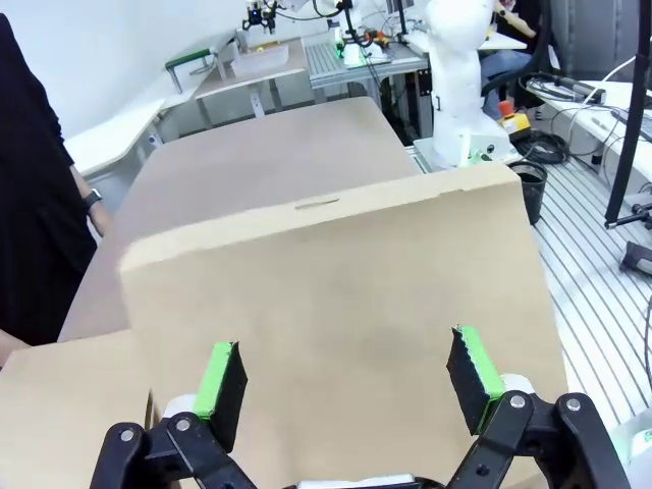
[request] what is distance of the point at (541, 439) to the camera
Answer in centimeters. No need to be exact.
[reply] It's 8 centimeters away.
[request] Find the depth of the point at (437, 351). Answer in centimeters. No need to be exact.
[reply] Its depth is about 19 centimeters.
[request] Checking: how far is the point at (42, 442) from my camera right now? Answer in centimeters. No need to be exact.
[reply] Depth: 22 centimeters.
